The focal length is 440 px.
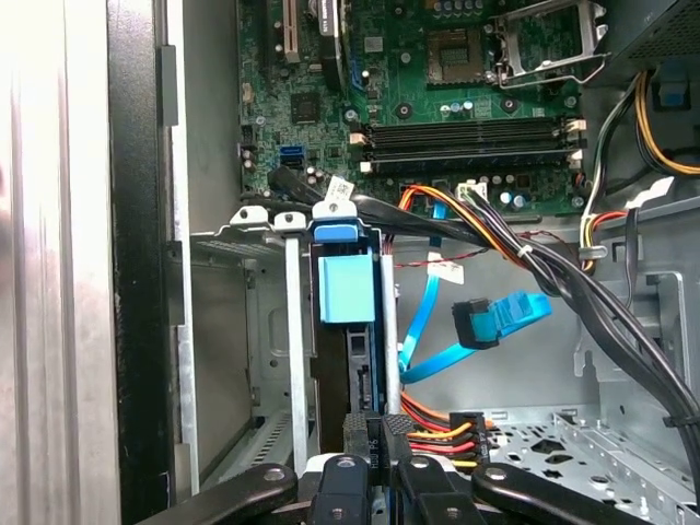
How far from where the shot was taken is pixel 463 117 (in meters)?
0.310

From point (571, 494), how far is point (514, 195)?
23.9 centimetres

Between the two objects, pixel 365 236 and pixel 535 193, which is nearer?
pixel 365 236

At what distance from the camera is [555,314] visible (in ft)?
1.048

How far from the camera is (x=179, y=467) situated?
16.1cm

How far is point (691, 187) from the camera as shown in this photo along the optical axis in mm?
316

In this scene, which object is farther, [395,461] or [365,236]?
[365,236]

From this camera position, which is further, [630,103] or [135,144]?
[630,103]

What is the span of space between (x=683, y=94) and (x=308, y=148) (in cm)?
27.4

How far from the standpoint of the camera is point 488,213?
260 mm

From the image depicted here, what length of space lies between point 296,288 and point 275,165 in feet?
0.533

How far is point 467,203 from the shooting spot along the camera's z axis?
0.279 metres

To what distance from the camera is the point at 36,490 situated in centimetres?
33.7

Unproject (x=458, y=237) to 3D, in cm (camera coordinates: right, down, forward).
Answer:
(6.6, -1.8, 25.7)

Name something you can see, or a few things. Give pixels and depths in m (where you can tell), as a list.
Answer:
- disk (361, 368): 0.174 m
- blue data cable (499, 324)

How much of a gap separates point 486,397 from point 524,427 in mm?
32

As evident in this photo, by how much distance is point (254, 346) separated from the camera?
32.6 cm

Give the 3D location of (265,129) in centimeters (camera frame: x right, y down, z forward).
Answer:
(-6.0, -10.1, 31.7)
